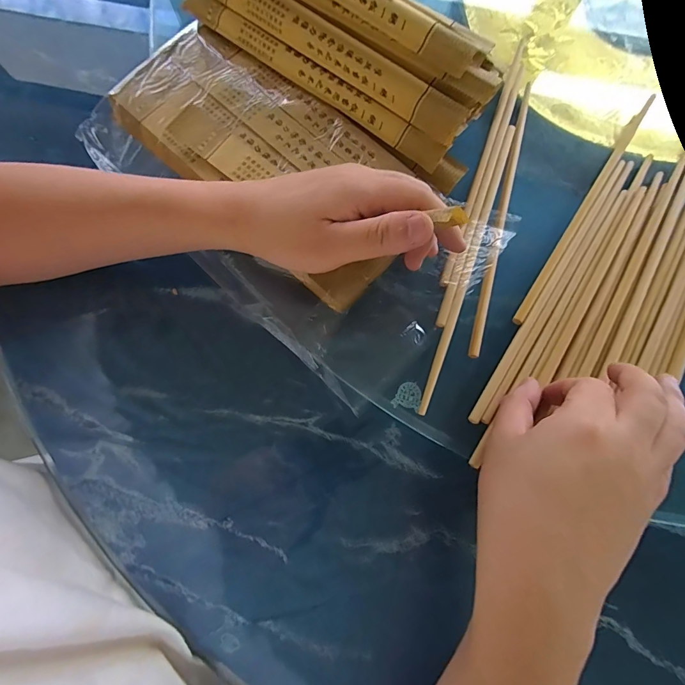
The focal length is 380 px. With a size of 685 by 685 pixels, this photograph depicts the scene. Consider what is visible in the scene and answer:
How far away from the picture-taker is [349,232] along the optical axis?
21.9cm

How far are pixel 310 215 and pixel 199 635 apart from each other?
0.30m

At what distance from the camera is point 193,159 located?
0.30m

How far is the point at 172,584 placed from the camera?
0.28 metres

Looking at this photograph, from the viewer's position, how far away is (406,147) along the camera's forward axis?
0.30 metres

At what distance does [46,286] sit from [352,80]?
0.30 meters

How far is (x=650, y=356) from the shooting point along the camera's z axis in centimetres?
27.9

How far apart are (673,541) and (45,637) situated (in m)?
0.42

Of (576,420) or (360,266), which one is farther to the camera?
(360,266)

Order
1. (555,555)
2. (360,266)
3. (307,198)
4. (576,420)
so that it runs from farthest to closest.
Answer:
(360,266)
(307,198)
(576,420)
(555,555)

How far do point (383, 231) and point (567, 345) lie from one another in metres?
0.17

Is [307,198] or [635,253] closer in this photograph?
[307,198]

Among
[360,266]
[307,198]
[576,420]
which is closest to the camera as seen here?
[576,420]

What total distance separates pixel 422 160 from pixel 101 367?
31.4cm

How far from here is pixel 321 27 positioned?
0.29 m

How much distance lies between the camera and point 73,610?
21.7 centimetres

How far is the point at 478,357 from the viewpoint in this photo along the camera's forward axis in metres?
0.28

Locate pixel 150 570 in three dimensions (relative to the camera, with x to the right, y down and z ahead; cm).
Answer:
(-14.4, 17.1, 28.3)

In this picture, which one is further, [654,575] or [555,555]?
[654,575]

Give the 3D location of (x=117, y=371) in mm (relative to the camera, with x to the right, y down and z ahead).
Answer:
(-189, 24, 318)

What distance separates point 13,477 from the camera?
0.27 metres

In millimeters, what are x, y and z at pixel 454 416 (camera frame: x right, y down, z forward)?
(81, 54, 275)

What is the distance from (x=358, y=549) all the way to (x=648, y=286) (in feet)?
0.99
